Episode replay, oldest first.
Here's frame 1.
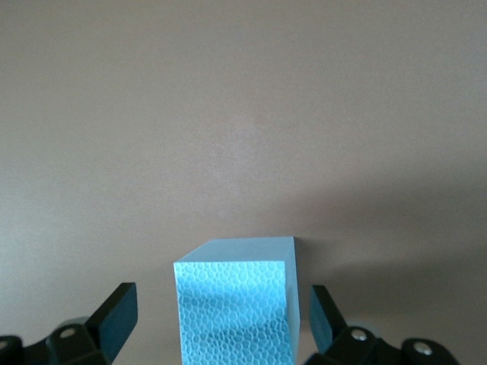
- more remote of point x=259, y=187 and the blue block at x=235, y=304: Point x=259, y=187
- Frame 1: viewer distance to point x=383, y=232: 0.190 m
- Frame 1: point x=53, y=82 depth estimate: 0.245 m
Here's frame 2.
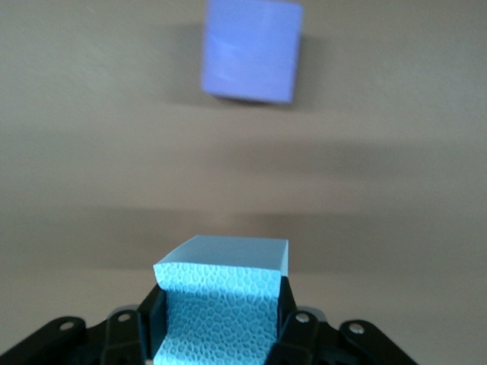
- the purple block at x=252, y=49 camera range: 0.194 m
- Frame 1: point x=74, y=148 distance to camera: 0.241 m
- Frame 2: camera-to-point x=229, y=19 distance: 0.189 m
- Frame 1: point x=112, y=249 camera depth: 0.235 m
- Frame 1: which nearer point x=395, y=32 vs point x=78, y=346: Point x=78, y=346
